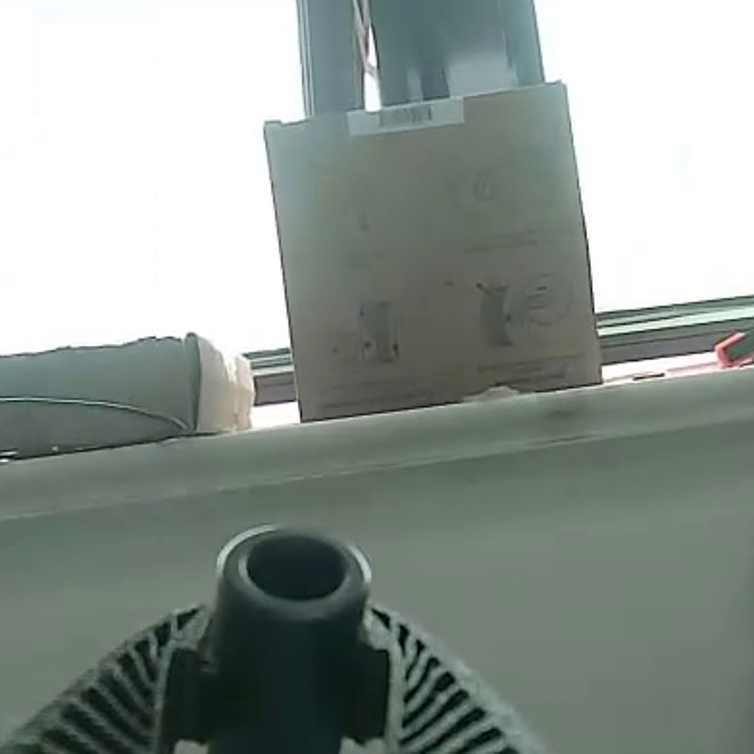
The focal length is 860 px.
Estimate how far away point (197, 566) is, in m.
0.471
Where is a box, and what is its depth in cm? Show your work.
Pixel: (431, 214)
Opposite edges: (284, 271), (583, 232)
Size in pixels = sqrt((583 - 284)^2 + (271 - 232)^2) = 302 px
Physical size: about 18.2 cm
Distance from the camera = focal length * physical size / size in pixels = 860 * 18.2 / 302 = 51.8 cm
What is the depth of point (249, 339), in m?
0.782
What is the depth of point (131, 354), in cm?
44.1
